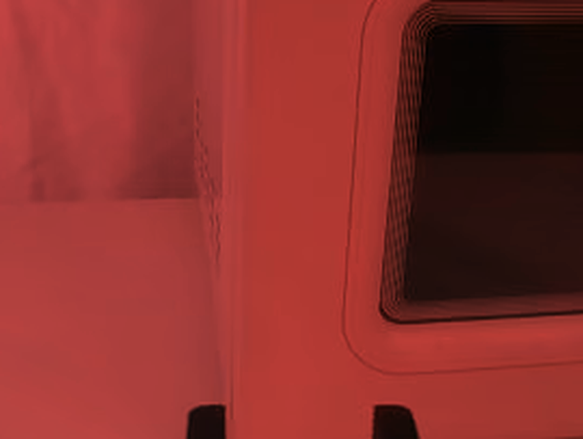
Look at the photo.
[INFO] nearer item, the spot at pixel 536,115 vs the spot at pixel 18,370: The spot at pixel 536,115.
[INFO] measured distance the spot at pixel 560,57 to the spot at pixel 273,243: 5 in.
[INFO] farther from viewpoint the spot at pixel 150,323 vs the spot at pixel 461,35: The spot at pixel 150,323.
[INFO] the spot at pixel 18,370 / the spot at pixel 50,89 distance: 10 in.
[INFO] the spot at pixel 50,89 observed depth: 24 in.
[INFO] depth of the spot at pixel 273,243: 12 in.
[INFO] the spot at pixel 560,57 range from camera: 12 in.
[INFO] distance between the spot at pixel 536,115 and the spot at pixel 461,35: 2 in.
